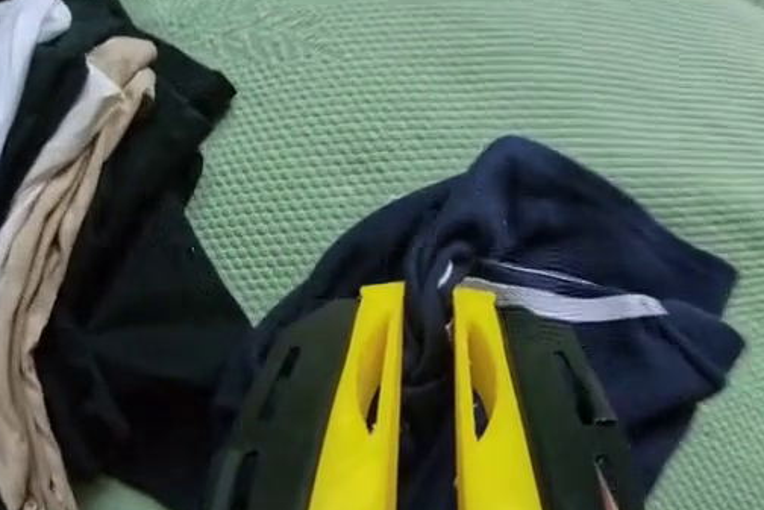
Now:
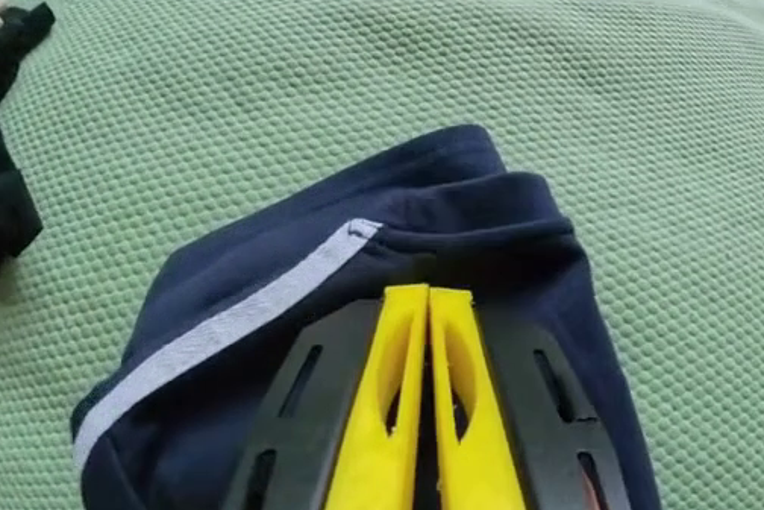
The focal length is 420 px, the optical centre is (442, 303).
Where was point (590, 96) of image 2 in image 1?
out of view
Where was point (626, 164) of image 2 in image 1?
out of view
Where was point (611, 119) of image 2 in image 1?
out of view
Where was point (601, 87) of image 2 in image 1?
out of view
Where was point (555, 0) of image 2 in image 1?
out of view
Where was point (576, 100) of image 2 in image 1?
out of view
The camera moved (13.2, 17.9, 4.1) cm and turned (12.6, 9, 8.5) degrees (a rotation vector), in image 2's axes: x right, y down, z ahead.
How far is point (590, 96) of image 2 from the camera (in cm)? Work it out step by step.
Match in image 1: out of view, so can't triangulate
Estimated depth ≈ 27.9 cm
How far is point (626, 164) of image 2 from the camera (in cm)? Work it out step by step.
Match in image 1: out of view, so can't triangulate
Estimated depth ≈ 26.7 cm
